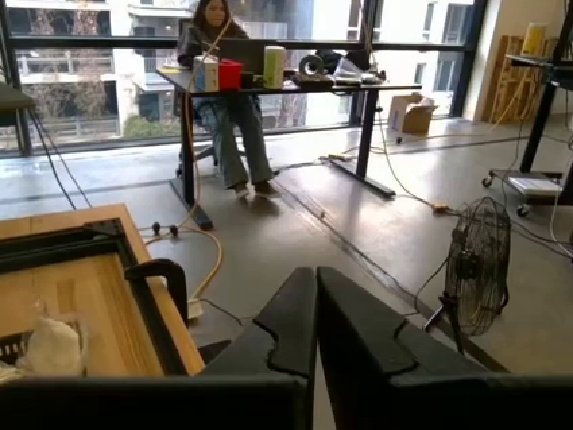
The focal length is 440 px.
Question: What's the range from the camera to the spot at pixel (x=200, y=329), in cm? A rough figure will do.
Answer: Approximately 179 cm.

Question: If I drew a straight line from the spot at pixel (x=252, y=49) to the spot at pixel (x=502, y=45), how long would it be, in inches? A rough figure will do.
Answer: Roughly 150 in in a straight line.

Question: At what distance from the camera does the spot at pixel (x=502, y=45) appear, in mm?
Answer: Estimated at 4940 mm.

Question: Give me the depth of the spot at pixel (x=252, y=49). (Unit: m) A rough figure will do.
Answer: Looks like 2.39 m.

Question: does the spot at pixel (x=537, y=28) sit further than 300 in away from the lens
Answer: No

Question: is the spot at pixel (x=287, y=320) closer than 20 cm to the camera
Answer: Yes

